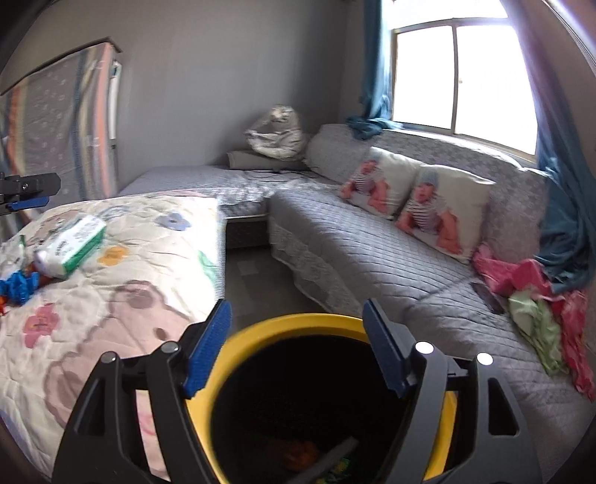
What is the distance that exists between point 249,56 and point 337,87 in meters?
1.002

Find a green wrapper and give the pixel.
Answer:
[341, 467]

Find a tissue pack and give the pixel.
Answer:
(73, 242)

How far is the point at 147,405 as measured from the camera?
0.125 metres

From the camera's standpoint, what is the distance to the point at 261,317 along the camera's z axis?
0.945m

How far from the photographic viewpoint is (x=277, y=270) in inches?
49.73

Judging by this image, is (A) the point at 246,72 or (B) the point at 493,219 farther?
(A) the point at 246,72

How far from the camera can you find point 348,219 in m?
0.920

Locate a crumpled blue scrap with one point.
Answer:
[16, 285]

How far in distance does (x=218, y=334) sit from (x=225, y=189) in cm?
120.1

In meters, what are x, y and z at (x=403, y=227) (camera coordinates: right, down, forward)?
(0.453, -0.062, 0.915)

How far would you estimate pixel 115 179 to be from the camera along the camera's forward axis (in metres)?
1.309

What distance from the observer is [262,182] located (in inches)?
54.66

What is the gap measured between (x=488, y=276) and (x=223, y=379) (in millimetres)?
825

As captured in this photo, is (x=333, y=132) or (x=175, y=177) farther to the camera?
(x=333, y=132)

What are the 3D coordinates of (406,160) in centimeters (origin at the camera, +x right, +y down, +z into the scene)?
(56.0, -42.3, 104.0)

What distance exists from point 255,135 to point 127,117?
1.230 metres

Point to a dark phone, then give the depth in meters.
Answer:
(488, 298), 0.488 meters

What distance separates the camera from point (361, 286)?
1.932 feet

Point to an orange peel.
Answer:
[301, 452]

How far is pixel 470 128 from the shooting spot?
1.105m

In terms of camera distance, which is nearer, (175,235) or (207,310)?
(207,310)
